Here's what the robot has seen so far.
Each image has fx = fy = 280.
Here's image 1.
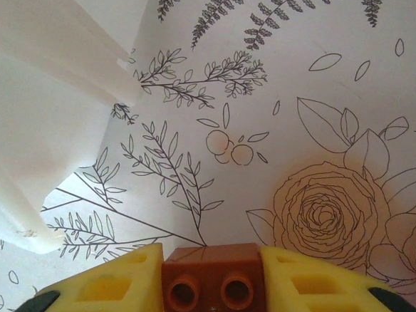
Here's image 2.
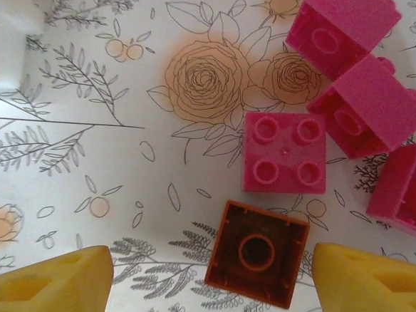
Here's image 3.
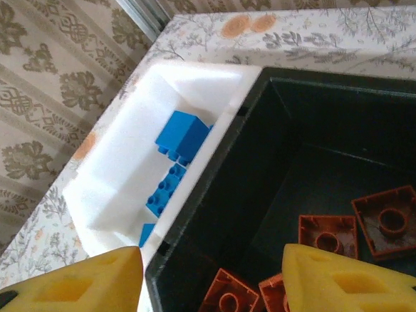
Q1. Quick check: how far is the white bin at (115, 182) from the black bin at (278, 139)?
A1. 148 mm

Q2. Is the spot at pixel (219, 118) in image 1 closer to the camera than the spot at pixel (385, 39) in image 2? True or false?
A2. true

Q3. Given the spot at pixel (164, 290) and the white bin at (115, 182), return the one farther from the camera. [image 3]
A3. the white bin at (115, 182)

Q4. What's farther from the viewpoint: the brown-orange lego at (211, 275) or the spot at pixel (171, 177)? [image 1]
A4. the spot at pixel (171, 177)

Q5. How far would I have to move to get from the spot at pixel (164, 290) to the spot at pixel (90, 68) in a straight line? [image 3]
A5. 421 mm

